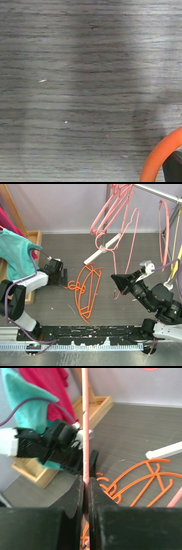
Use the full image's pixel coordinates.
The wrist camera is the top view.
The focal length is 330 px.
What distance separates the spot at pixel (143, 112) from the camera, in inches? 5.9 inches.
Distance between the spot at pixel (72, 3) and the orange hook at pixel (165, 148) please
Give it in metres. 0.073 metres.
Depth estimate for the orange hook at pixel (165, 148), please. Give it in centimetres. 14.3 centimetres.
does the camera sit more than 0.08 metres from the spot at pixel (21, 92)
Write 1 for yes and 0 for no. 1
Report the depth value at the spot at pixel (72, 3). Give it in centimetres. 13.5 centimetres.
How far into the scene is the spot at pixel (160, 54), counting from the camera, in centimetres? 14.3 centimetres.
